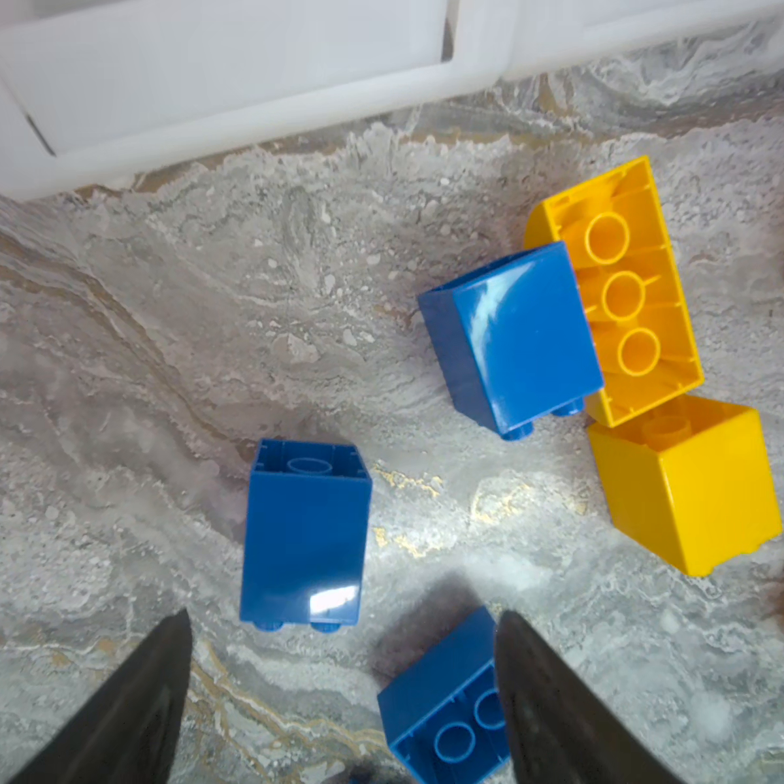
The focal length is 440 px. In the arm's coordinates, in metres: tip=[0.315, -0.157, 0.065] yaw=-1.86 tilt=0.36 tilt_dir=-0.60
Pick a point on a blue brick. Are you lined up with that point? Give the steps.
Blue brick: at (441, 711)
Going straight down, the gripper lands at: (333, 573)
Offset right in the image ≈ 0.036 m
Offset up in the image ≈ -0.054 m
Image right, in the arm's axes = (cos(yaw), sin(yaw)) = (cos(-1.86), sin(-1.86)) = (-0.285, -0.958)
Image up, in the arm's axes = (-sin(yaw), cos(yaw)) = (0.958, -0.285)
Move = offset right × image right + offset up × image up = 0.036 × (-0.285, -0.958) + (-0.054) × (0.958, -0.285) = (-0.062, -0.019) m
Goal = tip + move = (0.315, -0.157) + (-0.062, -0.019) = (0.253, -0.176) m
Distance to move = √((-0.062)² + (-0.019)²) = 0.065 m
Lined up (within 0.02 m)? 0.065 ≥ 0.02, so no
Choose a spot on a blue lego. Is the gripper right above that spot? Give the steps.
Blue lego: at (311, 480)
Going straight down, the gripper lands at: (333, 573)
Offset right in the image ≈ -0.005 m
Offset up in the image ≈ 0.025 m
Image right, in the arm's axes = (cos(yaw), sin(yaw)) = (cos(-1.86), sin(-1.86)) = (-0.285, -0.958)
Image up, in the arm's axes = (-sin(yaw), cos(yaw)) = (0.958, -0.285)
Move = offset right × image right + offset up × image up = -0.005 × (-0.285, -0.958) + 0.025 × (0.958, -0.285) = (0.025, -0.002) m
Goal = tip + move = (0.315, -0.157) + (0.025, -0.002) = (0.340, -0.159) m
Distance to move = √(0.025² + (-0.002)²) = 0.025 m
Lined up (within 0.02 m)? 0.025 ≥ 0.02, so no
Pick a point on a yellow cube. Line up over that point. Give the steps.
Yellow cube: at (681, 464)
Going straight down, the gripper lands at: (333, 573)
Offset right in the image ≈ 0.099 m
Offset up in the image ≈ 0.025 m
Image right, in the arm's axes = (cos(yaw), sin(yaw)) = (cos(-1.86), sin(-1.86)) = (-0.285, -0.958)
Image up, in the arm's axes = (-sin(yaw), cos(yaw)) = (0.958, -0.285)
Move = offset right × image right + offset up × image up = 0.099 × (-0.285, -0.958) + 0.025 × (0.958, -0.285) = (-0.004, -0.102) m
Goal = tip + move = (0.315, -0.157) + (-0.004, -0.102) = (0.311, -0.259) m
Distance to move = √((-0.004)² + (-0.102)²) = 0.102 m
Lined up to begin with (within 0.02 m)? 0.102 ≥ 0.02, so no
